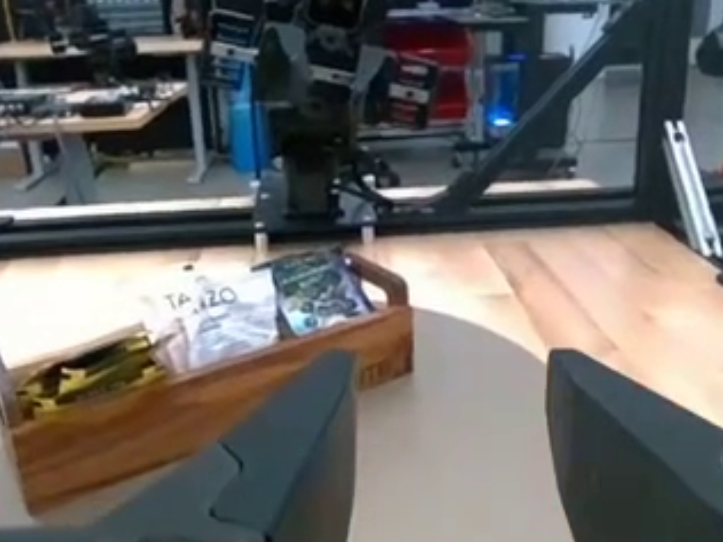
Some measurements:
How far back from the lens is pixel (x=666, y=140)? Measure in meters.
0.74 metres
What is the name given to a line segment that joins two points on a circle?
A line segment joining two points on a circle is called a chord.
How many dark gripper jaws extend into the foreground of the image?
Two jaws
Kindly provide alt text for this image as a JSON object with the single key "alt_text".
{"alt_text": "View between two dark gripper jaws of a wooden caddy holding assorted packets, with workshop equipment behind it."}
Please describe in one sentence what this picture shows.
A wooden caddy filled with packets stands on a light-coloured surface in front of dark gripper jaws, with a cluttered workshop or laboratory in the background.
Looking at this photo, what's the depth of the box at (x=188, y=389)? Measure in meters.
0.40 metres
